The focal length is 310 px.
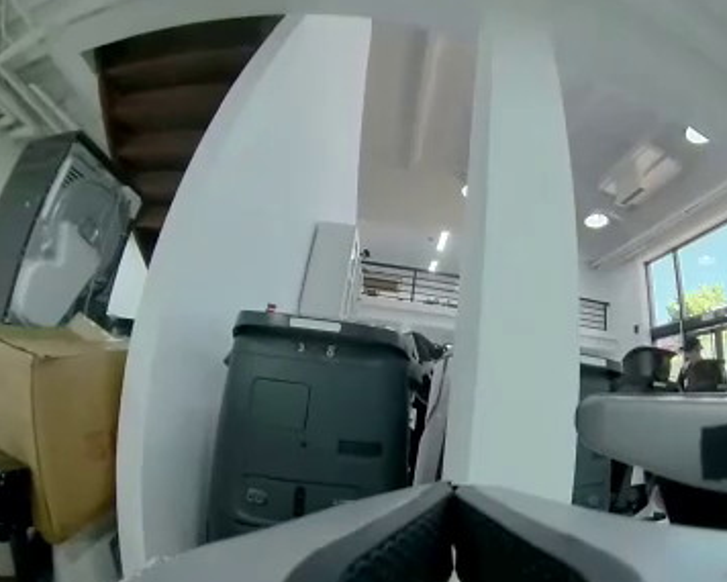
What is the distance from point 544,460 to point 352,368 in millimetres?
523

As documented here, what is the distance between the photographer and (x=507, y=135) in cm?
63.9

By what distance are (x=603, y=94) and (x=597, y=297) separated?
4.175 m

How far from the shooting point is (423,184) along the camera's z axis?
583.4 centimetres

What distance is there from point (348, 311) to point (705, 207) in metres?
6.573

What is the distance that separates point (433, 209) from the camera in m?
6.109

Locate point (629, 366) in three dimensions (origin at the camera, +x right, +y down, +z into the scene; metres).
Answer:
(1.133, 0.305, 0.979)

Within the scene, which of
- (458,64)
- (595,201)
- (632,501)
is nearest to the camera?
(632,501)

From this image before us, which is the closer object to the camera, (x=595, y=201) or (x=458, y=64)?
(x=458, y=64)

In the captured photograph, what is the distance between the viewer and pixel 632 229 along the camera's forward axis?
4.869 meters

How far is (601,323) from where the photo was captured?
209.28 inches

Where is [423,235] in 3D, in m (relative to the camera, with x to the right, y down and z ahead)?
(1.275, -1.219, 6.625)

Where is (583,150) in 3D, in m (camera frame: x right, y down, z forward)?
(3.545, -2.555, 4.215)

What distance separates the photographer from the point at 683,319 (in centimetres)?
392.1

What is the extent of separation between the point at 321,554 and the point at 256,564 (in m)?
0.016

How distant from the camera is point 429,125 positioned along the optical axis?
194.09 inches

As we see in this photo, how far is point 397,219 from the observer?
21.584 feet

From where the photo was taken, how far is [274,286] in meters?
1.530

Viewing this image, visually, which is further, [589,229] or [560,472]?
[589,229]

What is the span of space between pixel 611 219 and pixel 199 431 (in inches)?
279.38

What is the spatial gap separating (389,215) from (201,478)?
6155mm

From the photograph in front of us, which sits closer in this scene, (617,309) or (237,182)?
(237,182)

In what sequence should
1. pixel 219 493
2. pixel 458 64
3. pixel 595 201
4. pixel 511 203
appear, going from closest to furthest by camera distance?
1. pixel 511 203
2. pixel 219 493
3. pixel 458 64
4. pixel 595 201
